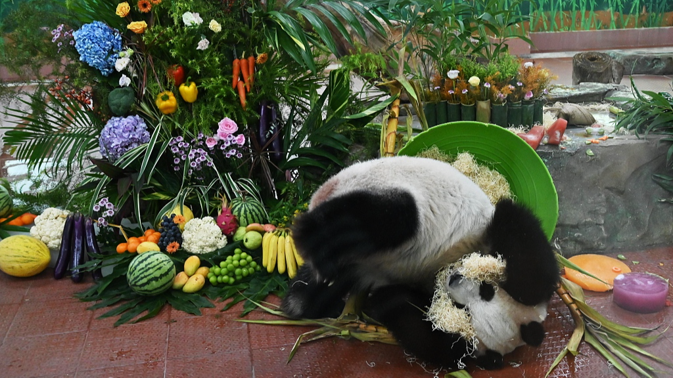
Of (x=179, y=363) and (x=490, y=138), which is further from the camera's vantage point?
(x=490, y=138)

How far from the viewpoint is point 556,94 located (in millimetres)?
3596

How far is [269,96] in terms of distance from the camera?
3121 millimetres

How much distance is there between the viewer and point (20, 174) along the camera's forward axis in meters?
3.77

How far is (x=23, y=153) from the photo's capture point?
3.21m

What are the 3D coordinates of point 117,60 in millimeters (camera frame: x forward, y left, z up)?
(2846, 1226, 721)

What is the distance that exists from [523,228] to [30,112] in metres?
3.10

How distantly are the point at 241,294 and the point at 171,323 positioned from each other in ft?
1.16

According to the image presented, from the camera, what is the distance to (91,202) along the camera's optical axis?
2.90 meters

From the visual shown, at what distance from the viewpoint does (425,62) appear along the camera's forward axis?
11.1ft

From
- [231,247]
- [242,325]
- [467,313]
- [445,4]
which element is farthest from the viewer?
[445,4]

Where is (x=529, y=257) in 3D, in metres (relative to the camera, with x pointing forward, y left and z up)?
(1.76, -0.67, -0.24)

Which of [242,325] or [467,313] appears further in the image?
[242,325]

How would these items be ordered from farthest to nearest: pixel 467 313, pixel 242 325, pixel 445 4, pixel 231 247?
pixel 445 4
pixel 231 247
pixel 242 325
pixel 467 313

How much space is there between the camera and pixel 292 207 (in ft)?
9.52

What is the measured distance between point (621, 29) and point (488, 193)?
4.63ft

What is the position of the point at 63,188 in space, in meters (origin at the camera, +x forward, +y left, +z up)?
(3.37, 1.81, 0.01)

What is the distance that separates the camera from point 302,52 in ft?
9.55

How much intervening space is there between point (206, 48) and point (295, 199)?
1020 millimetres

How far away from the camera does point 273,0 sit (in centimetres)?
306

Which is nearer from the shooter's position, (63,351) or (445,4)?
(63,351)

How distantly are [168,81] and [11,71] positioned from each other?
1010mm

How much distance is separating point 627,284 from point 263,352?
5.16ft
